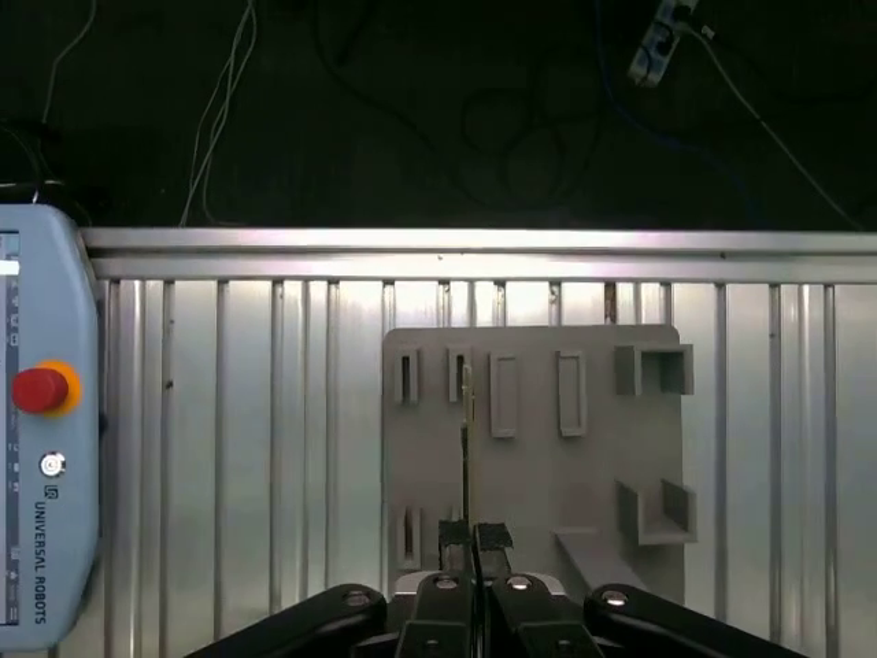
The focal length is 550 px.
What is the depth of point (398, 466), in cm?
38.0
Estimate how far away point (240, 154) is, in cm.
122.9
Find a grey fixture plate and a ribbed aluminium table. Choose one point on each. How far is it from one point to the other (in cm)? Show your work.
Grey fixture plate: at (548, 481), depth ~ 37.8 cm
Ribbed aluminium table: at (247, 453), depth ~ 38.8 cm
Offset in the image plane ~ 21.4 cm
Depth offset = 38.8 - 37.8 = 1.0 cm
Total distance = sqrt(offset in the image plane**2 + depth offset**2) = sqrt(21.4**2 + 1.0**2) = 21.4 cm
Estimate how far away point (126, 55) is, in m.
1.246
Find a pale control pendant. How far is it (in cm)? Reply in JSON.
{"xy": [48, 522], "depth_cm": 35.3}
